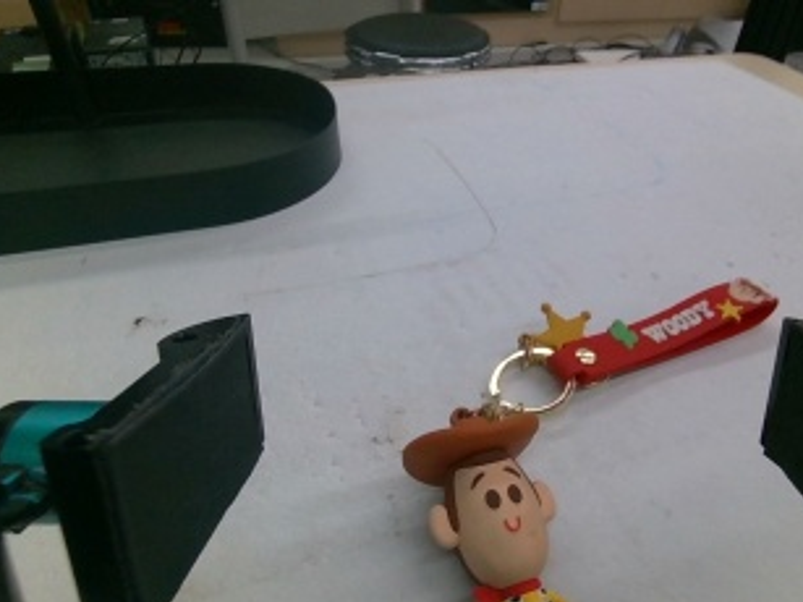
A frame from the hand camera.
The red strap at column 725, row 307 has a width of 0.7 in.
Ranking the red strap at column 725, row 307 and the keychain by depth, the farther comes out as the red strap.
